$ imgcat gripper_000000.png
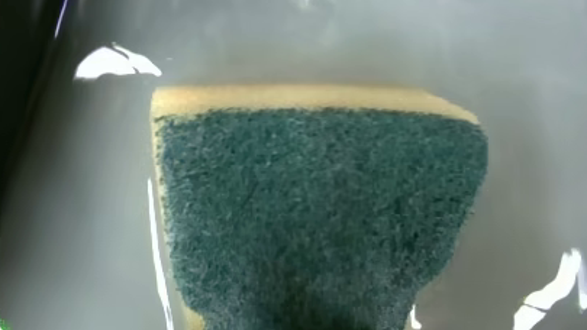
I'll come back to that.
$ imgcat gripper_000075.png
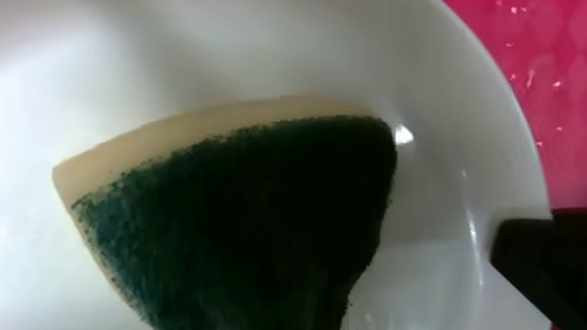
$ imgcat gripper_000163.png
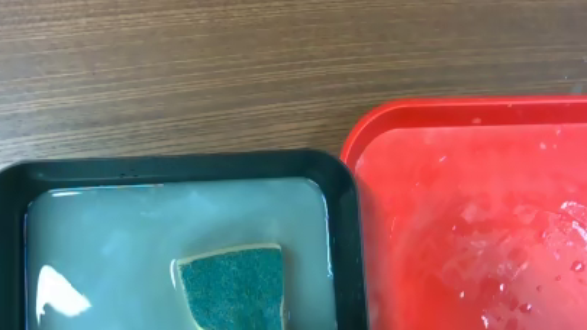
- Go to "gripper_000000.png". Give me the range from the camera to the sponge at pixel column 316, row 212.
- 3.0 inches.
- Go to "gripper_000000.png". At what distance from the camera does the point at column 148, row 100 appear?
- About 3.8 inches from the camera.
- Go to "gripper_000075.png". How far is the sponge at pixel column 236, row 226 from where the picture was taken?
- I'd say 3.0 inches.
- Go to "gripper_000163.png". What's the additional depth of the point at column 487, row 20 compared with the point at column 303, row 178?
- 1.7 inches more distance.
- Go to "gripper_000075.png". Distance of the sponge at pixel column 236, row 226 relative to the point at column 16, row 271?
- Just about 1.9 inches.
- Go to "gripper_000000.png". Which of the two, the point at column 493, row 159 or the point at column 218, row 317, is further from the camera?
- The point at column 493, row 159 is the farther one.
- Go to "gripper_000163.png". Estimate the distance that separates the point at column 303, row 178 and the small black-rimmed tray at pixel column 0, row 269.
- About 6.5 inches.
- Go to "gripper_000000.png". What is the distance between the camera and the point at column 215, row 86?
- Looks like 3.9 inches.
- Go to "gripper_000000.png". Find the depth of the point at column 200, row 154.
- That's 2.9 inches.
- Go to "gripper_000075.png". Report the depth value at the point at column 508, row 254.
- It's 5.1 inches away.
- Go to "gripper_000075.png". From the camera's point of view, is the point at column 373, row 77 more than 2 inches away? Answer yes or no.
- yes
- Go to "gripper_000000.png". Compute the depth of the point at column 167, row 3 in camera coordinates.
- The point at column 167, row 3 sits about 3.7 inches away.
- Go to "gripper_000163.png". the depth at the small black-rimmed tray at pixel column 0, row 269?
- 8.6 inches from the camera.
